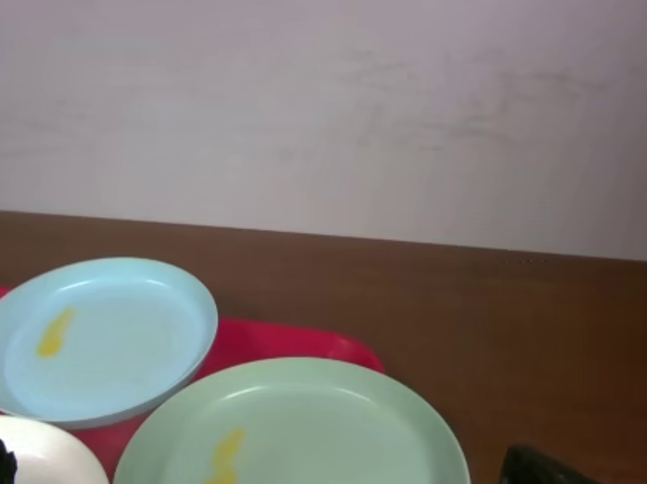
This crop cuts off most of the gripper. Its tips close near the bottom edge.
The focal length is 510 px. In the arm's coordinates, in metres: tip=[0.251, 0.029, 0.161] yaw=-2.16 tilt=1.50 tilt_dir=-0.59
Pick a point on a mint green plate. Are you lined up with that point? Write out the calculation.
Mint green plate: at (293, 464)
Going straight down, the gripper lands: below the image
Offset right in the image ≈ 0.024 m
Offset up in the image ≈ 0.144 m
Image right, in the arm's axes = (cos(yaw), sin(yaw)) = (cos(-2.16), sin(-2.16)) = (-0.556, -0.831)
Image up, in the arm's axes = (-sin(yaw), cos(yaw)) = (0.831, -0.556)
Move = offset right · image right + offset up · image up = 0.024 · (-0.556, -0.831) + 0.144 · (0.831, -0.556) = (0.106, -0.100) m
Target = tip + move = (0.251, 0.029) + (0.106, -0.100) = (0.357, -0.071) m
Distance to move = √(0.106² + (-0.100)²) = 0.146 m
Lined up (within 0.02 m)? 0.146 ≥ 0.02, so no
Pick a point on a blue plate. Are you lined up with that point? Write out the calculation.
Blue plate: at (88, 345)
Going straight down, the gripper lands: below the image
Offset right in the image ≈ -0.131 m
Offset up in the image ≈ 0.260 m
Image right, in the arm's axes = (cos(yaw), sin(yaw)) = (cos(-2.16), sin(-2.16)) = (-0.556, -0.831)
Image up, in the arm's axes = (-sin(yaw), cos(yaw)) = (0.831, -0.556)
Move = offset right · image right + offset up · image up = -0.131 · (-0.556, -0.831) + 0.260 · (0.831, -0.556) = (0.289, -0.036) m
Target = tip + move = (0.251, 0.029) + (0.289, -0.036) = (0.540, -0.007) m
Distance to move = √(0.289² + (-0.036)²) = 0.291 m
Lined up (within 0.02 m)? 0.291 ≥ 0.02, so no
